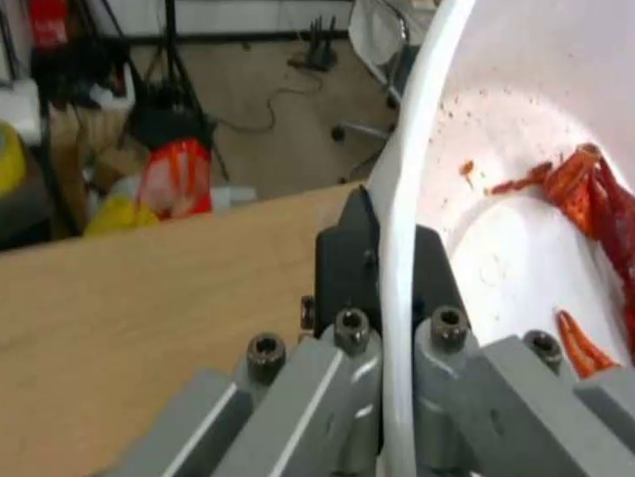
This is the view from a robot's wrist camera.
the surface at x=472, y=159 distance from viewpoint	0.19 m.
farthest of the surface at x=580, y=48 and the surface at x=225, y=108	The surface at x=225, y=108.
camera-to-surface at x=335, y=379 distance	0.09 m.
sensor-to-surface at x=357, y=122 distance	2.46 m.
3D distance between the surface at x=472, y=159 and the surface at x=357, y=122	2.32 m.
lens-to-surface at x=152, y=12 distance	2.70 m.
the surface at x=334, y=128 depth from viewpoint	2.41 m.
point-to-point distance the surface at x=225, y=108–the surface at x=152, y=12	0.81 m.
